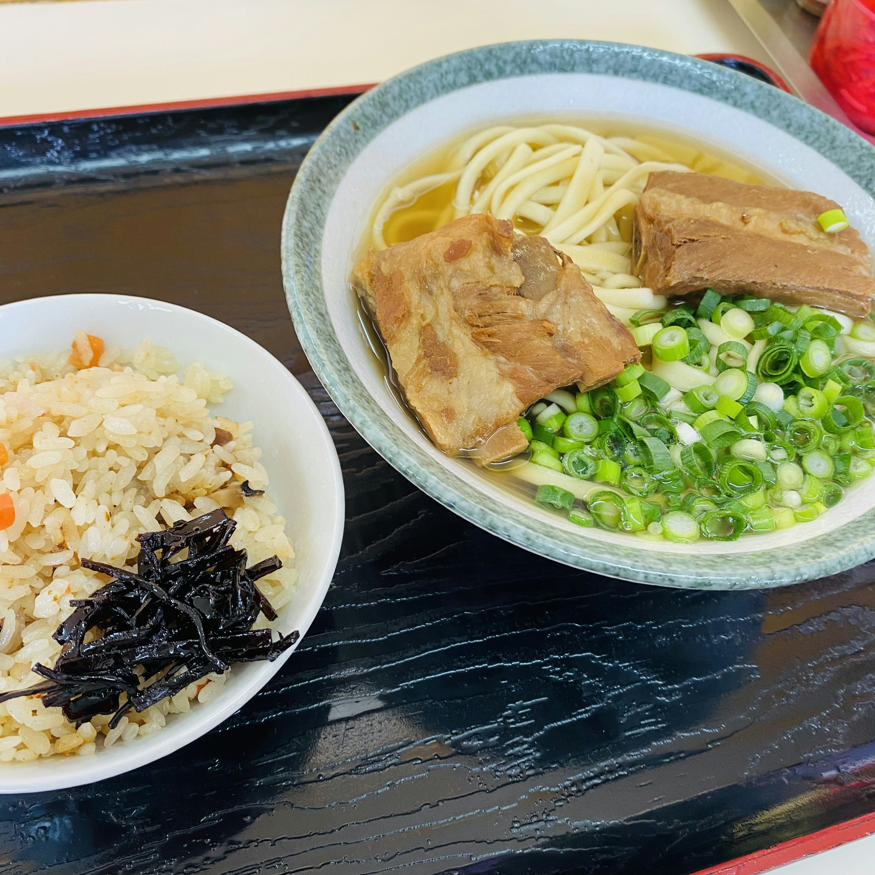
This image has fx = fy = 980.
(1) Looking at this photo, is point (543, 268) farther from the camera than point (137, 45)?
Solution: Nope.
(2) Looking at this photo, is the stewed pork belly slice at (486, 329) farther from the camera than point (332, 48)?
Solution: Nope.
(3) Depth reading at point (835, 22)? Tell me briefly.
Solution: Looks like 17.1 in.
